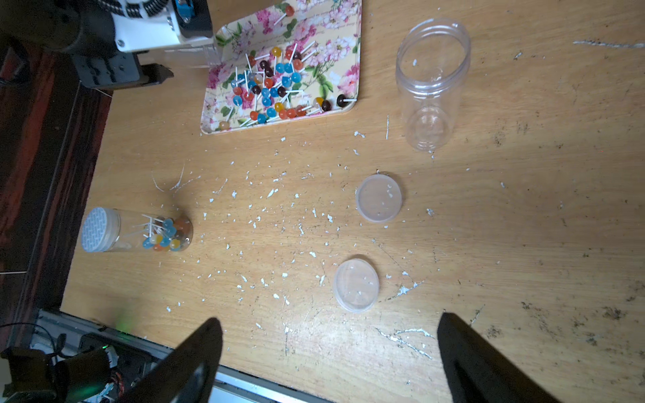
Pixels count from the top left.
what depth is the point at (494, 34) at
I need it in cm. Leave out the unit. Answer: 26.2
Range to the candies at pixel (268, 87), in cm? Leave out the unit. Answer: 37.6
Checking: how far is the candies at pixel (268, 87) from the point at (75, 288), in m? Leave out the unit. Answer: 0.593
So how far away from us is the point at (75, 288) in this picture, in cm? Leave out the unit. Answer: 49.5
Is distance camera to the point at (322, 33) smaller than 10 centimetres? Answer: No
